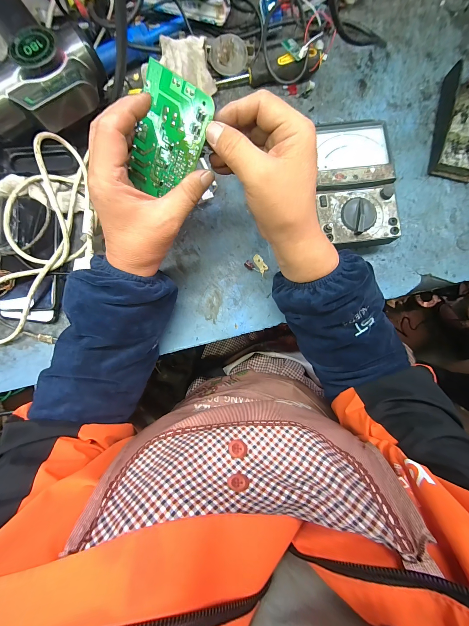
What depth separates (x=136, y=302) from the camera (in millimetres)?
251

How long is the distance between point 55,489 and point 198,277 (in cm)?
27.2

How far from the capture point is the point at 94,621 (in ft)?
0.387

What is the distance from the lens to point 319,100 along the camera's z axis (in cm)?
39.0

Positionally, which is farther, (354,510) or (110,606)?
(354,510)

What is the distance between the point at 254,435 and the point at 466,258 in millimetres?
403

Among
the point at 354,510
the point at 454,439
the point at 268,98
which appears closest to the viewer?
the point at 354,510

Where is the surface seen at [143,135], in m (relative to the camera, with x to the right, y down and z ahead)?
(-0.091, -0.177, 0.244)

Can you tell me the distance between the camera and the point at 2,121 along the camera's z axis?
0.306 m

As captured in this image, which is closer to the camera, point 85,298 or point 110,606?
point 110,606

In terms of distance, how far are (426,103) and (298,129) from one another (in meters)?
0.358

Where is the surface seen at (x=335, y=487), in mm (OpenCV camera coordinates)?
(77, 133, 187)

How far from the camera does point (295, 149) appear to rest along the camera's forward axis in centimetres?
20.4

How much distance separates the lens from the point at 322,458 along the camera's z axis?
20.6cm

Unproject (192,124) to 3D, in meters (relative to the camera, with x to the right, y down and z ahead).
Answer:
(-0.038, -0.168, 0.218)

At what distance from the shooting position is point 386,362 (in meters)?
0.297

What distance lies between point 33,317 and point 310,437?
392 mm

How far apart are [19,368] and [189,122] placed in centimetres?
39.0

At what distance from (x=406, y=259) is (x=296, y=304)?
0.723 feet

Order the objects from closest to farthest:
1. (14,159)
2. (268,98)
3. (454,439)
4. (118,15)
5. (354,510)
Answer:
1. (354,510)
2. (268,98)
3. (454,439)
4. (118,15)
5. (14,159)

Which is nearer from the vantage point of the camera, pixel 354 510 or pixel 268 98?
pixel 354 510

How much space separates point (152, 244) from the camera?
0.770 ft

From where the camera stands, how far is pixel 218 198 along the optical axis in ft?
1.224
